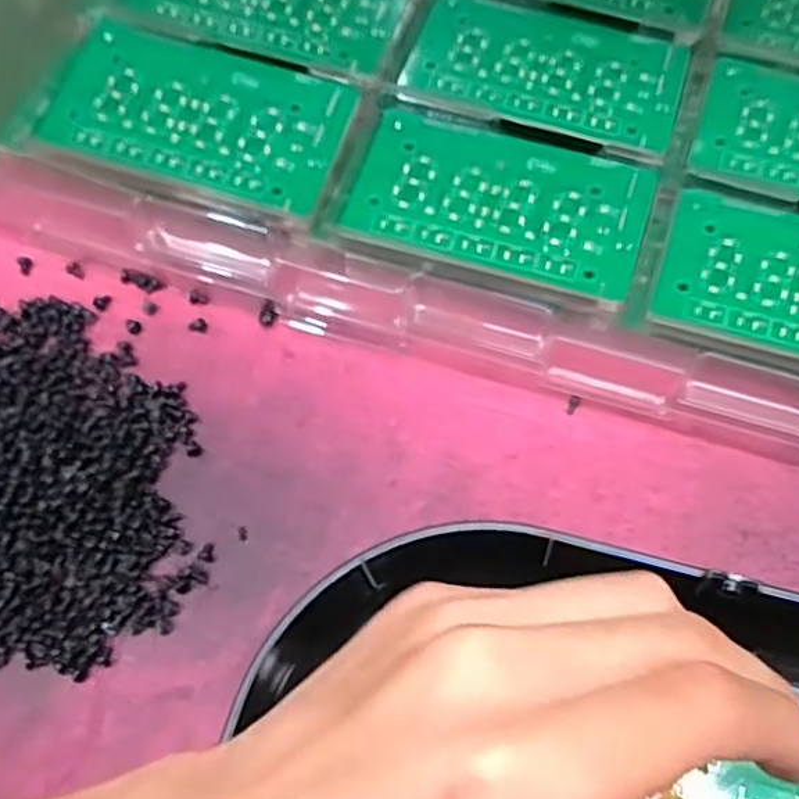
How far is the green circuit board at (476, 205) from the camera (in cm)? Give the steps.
Edge pixels: (360, 168), (640, 239)
Physical span ≈ 10.6 cm
Span in the image = √((640 − 360)² + (239 − 168)²) = 289 px
Focal length ≈ 830 px
Depth = focal length × physical span ÷ span in the image = 830 × 10.6 ÷ 289 = 30.4 cm
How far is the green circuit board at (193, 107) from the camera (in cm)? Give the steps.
Edge pixels: (56, 80), (335, 157)
Physical span ≈ 10.8 cm
Span in the image = √((335 − 56)² + (157 − 80)²) = 289 px
Depth = focal length × physical span ÷ span in the image = 830 × 10.8 ÷ 289 = 31.0 cm
